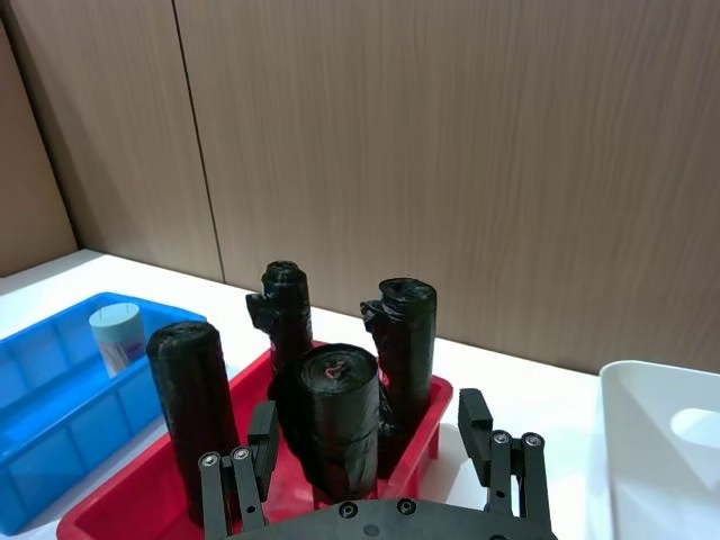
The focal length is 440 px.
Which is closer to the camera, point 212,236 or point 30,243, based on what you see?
point 212,236

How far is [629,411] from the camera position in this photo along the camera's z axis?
1.050 feet

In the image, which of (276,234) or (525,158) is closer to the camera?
(525,158)

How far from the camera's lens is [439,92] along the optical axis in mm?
447

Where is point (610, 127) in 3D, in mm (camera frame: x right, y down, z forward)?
(221, -126, 385)

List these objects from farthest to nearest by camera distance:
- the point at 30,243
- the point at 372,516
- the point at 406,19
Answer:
the point at 30,243 → the point at 406,19 → the point at 372,516

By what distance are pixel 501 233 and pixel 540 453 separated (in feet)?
1.208

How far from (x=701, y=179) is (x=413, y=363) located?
0.948ft

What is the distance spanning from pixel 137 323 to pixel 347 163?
29.7 centimetres

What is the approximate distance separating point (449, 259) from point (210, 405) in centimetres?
31.8

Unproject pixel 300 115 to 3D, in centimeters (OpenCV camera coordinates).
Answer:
(-6.9, -18.9, 53.7)

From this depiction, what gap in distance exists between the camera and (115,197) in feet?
2.575

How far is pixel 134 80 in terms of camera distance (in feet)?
2.130

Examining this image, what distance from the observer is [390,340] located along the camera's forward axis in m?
0.323

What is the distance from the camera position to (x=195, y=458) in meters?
0.301

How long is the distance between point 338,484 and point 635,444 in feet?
0.770

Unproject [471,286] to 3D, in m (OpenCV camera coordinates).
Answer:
(0.131, 0.018, 0.511)

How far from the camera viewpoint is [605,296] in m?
0.441

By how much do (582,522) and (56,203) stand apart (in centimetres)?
95.7

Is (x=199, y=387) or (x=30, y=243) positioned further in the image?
(x=30, y=243)

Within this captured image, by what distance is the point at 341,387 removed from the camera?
0.231m

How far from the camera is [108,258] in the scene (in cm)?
84.9

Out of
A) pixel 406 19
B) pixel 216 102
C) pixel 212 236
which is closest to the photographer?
pixel 406 19
